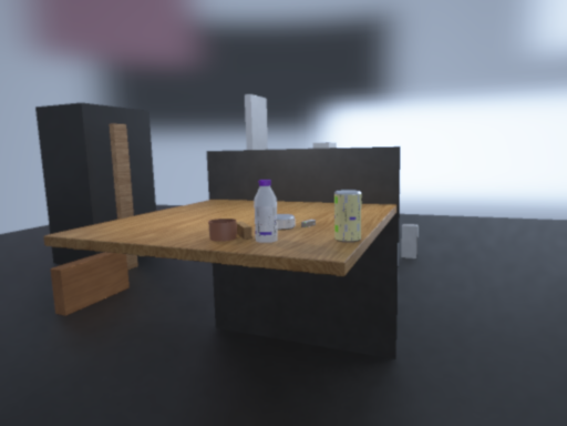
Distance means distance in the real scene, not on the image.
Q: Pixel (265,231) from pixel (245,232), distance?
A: roughly 3 inches
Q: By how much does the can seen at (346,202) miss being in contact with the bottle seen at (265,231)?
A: roughly 6 inches
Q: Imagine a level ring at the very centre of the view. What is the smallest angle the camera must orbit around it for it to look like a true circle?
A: roughly 81 degrees
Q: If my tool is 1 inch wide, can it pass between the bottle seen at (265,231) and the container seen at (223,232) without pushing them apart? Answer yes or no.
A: yes
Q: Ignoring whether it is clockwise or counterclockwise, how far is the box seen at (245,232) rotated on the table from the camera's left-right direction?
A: roughly 69 degrees
